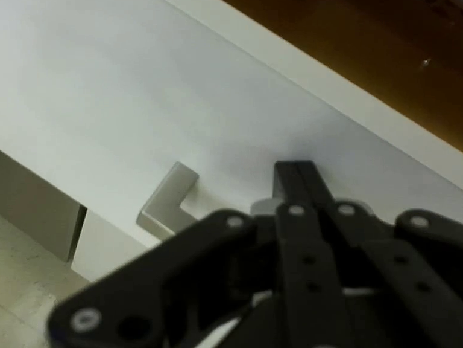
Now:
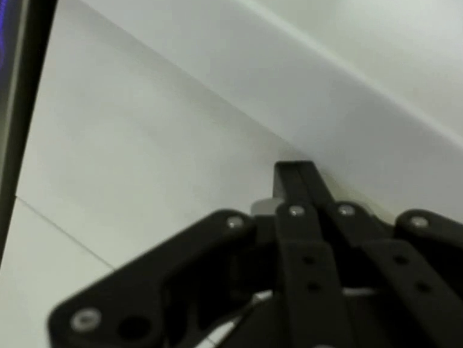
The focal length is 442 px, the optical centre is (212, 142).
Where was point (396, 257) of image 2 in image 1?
on the gripper
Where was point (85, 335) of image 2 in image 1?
on the gripper
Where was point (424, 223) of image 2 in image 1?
on the gripper
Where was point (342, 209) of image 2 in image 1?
on the gripper
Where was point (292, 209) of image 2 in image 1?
on the gripper
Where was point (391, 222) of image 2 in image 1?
on the gripper
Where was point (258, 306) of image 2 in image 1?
on the gripper
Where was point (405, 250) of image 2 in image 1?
on the gripper
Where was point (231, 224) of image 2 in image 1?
on the gripper
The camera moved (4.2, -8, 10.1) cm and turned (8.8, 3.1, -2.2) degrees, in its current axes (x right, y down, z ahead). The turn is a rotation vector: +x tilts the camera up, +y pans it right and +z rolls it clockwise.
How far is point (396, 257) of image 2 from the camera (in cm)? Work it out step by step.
Match in image 1: it moves with the camera, so can't triangulate
Depth by eye ≈ 9.8 cm
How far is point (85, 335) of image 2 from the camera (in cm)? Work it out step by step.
Match in image 1: it moves with the camera, so can't triangulate
Depth by eye ≈ 8.2 cm
